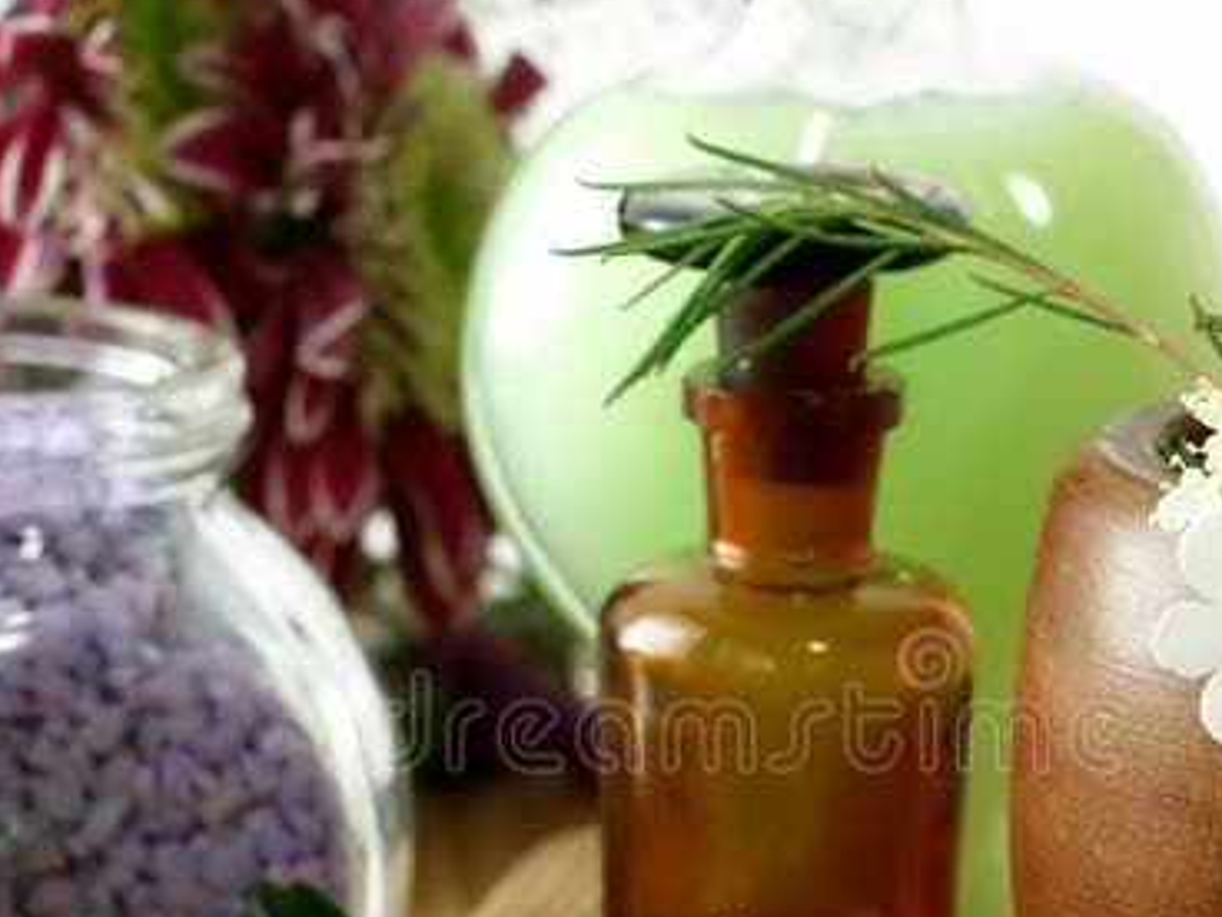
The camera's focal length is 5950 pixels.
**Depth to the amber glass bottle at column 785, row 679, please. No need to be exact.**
30 inches

